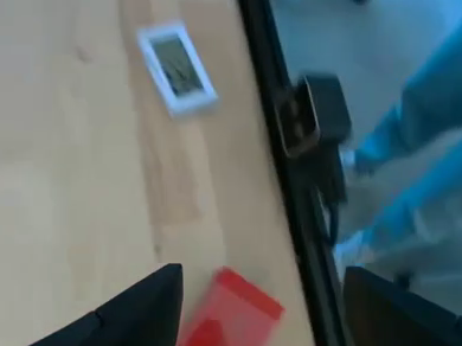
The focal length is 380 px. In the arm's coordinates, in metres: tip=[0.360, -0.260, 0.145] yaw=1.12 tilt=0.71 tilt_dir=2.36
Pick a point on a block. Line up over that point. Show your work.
Block: at (225, 327)
Where the gripper would land: (182, 313)
Offset right in the image ≈ 0.021 m
Offset up in the image ≈ -0.009 m
Image right, in the arm's axes = (cos(yaw), sin(yaw)) = (cos(1.12), sin(1.12)) = (0.436, 0.900)
Image up, in the arm's axes = (-sin(yaw), cos(yaw)) = (-0.900, 0.436)
Move = offset right × image right + offset up × image up = 0.021 × (0.436, 0.900) + (-0.009) × (-0.900, 0.436) = (0.017, 0.015) m
Goal = tip + move = (0.360, -0.260) + (0.017, 0.015) = (0.377, -0.245) m
Distance to move = √(0.017² + 0.015²) = 0.023 m
Lined up to begin with (within 0.02 m)? 0.023 ≥ 0.02, so no
